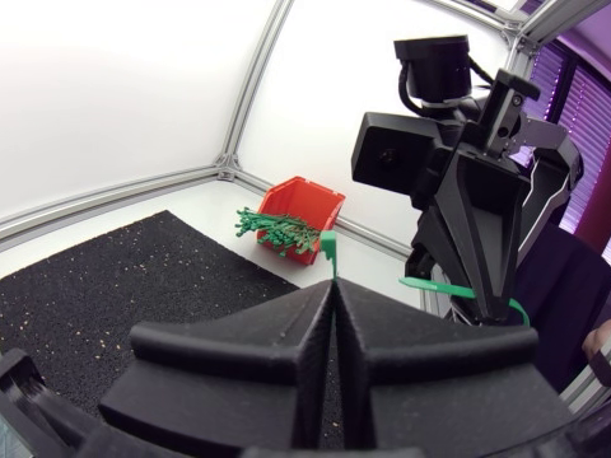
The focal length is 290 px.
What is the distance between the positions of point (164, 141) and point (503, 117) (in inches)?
28.36

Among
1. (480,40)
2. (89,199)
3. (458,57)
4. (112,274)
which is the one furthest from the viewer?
(480,40)

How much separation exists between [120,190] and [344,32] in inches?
28.62

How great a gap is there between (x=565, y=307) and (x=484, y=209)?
3.184 ft

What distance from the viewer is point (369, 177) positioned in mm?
185

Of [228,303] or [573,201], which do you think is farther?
[573,201]

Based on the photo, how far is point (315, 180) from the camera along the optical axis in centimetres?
86.7

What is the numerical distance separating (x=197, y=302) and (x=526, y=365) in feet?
1.384

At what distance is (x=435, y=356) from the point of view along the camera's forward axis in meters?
0.037

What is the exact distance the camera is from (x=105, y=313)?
0.302 meters

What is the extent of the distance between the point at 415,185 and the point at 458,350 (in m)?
0.158

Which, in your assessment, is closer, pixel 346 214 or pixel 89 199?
pixel 89 199

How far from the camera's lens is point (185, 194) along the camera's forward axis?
72.2 cm

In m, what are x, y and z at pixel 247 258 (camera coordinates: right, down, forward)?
(-0.115, 0.060, 0.564)

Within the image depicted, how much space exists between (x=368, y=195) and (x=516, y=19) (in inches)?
27.24

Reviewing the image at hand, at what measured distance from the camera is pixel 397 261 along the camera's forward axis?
31.20 inches

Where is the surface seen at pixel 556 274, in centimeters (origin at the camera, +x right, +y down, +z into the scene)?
(82.9, 17.4, 68.5)

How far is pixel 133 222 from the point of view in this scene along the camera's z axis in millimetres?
520

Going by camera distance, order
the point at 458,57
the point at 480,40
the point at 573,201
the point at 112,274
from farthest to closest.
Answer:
1. the point at 573,201
2. the point at 480,40
3. the point at 112,274
4. the point at 458,57

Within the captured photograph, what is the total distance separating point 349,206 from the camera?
0.858 metres

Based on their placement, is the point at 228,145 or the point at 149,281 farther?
the point at 228,145

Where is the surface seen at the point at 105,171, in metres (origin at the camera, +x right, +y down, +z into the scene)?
(-0.438, -0.114, 0.506)

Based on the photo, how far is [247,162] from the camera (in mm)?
922
